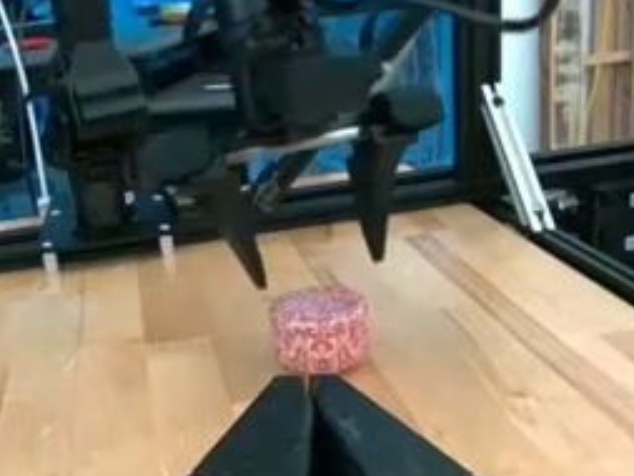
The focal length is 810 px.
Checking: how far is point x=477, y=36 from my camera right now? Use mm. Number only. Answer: 786
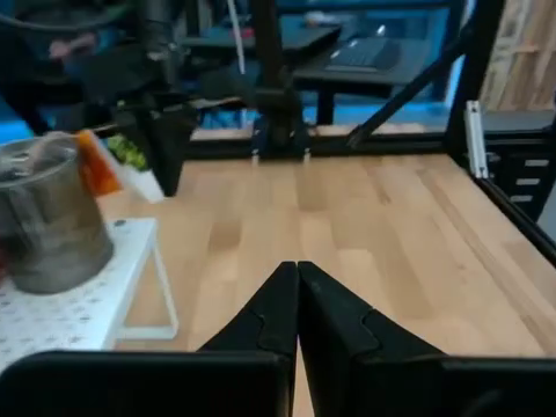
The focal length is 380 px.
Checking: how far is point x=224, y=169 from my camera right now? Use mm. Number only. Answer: 773
